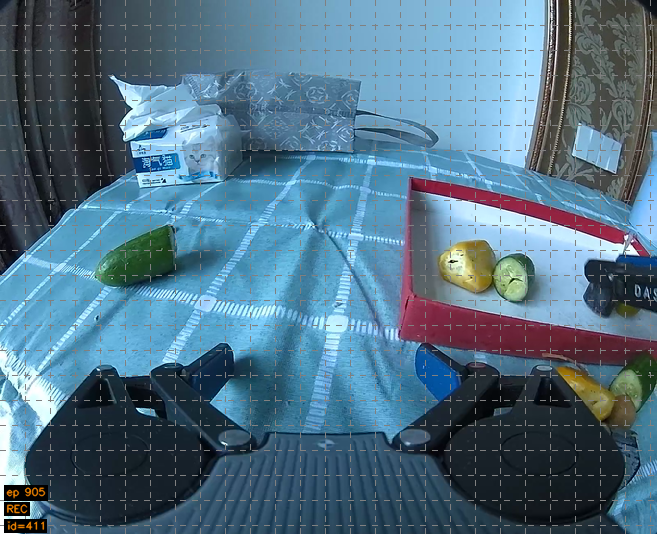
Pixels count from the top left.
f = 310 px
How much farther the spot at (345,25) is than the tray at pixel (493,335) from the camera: 37.7 cm.
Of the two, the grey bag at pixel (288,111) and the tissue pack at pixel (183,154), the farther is the grey bag.
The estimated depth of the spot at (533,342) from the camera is 14.7 cm.
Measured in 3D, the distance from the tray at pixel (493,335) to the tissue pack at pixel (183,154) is 36.7 cm.
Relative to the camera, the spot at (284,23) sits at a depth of 54.2 cm.
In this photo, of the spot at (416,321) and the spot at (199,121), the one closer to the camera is the spot at (416,321).
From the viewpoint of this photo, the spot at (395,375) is 15.4 cm away.
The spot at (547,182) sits 47.4 cm from the camera.
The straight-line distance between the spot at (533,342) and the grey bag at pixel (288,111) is 43.5 cm.
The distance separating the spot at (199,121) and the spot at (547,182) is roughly 61.4 cm.
